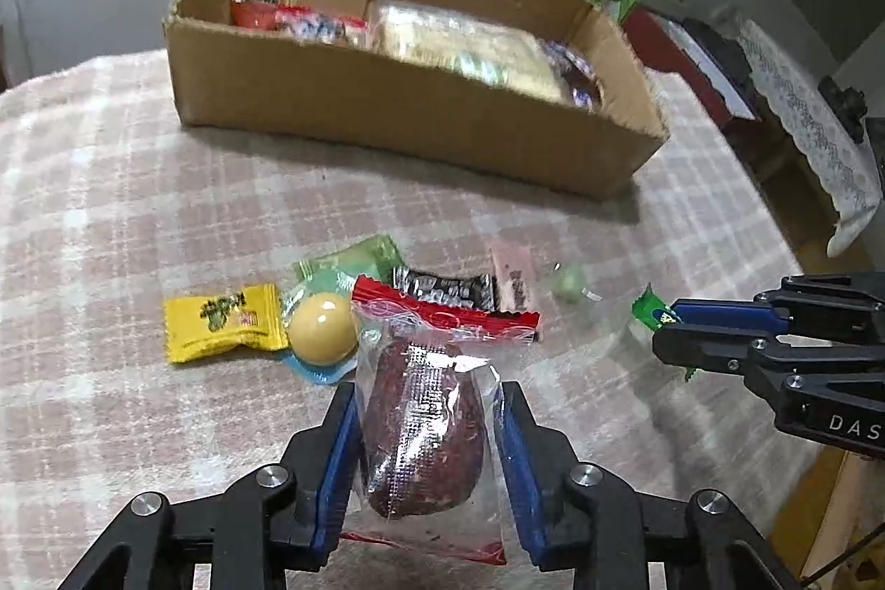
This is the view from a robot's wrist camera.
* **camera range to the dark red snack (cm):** 10.2
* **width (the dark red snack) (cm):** 3.1
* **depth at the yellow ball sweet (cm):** 14.9
